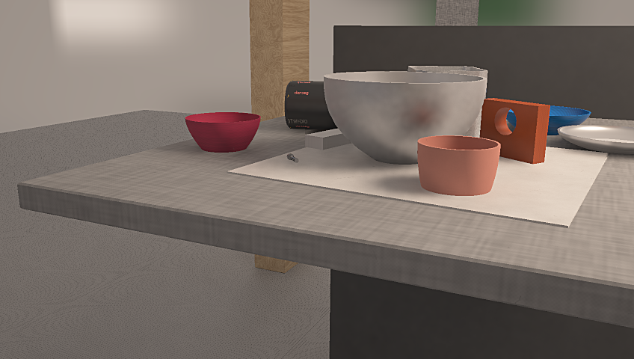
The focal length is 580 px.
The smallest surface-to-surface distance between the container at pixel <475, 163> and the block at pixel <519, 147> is 11.5 cm.
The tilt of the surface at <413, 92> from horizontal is 88 deg.
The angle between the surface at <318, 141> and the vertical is 0 deg.
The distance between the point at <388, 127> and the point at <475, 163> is 11.4 cm.
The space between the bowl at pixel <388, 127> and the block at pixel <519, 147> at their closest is 2.5 cm.
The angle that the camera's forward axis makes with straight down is 76 deg.
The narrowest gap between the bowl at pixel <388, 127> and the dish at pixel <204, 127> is 9.7 cm.
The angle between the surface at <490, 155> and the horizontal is 88 deg.
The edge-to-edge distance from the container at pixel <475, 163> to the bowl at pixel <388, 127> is 1.5 cm.
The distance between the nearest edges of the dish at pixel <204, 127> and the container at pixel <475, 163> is 23.7 cm.
